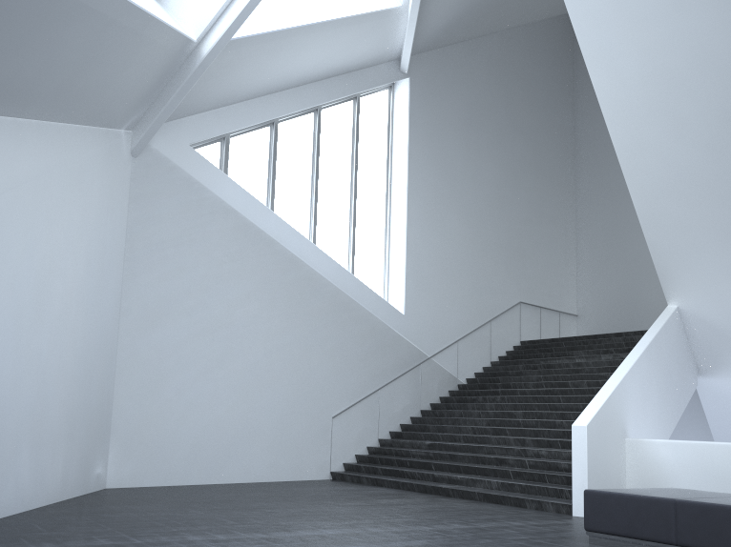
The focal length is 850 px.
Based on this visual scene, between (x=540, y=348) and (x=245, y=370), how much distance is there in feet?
31.1

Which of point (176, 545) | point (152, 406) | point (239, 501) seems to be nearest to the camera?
point (176, 545)

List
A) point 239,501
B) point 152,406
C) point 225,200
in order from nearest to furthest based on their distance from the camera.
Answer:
point 239,501 < point 152,406 < point 225,200

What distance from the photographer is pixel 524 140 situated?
24791 mm

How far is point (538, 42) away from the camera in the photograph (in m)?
26.0

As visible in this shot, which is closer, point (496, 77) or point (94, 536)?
point (94, 536)

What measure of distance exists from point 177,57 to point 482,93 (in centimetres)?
1201

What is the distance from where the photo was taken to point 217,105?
15.9 meters

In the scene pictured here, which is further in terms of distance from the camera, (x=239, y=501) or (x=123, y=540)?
(x=239, y=501)

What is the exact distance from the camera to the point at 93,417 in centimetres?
1279

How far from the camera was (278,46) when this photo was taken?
1545cm

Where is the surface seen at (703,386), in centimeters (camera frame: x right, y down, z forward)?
(742, 248, 1868)

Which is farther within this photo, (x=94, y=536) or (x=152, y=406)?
(x=152, y=406)

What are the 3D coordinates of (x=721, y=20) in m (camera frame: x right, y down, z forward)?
(4.72, -3.36, 11.33)

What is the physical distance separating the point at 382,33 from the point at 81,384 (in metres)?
10.2

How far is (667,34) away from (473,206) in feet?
34.6

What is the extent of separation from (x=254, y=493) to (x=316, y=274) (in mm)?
5407

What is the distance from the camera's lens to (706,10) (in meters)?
11.4

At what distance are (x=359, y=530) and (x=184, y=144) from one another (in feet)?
28.0

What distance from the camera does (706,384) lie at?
18531 mm

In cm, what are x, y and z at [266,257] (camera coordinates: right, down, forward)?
(-195, -31, 1666)

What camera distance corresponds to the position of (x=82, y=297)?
1205 cm

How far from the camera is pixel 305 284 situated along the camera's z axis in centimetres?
1742
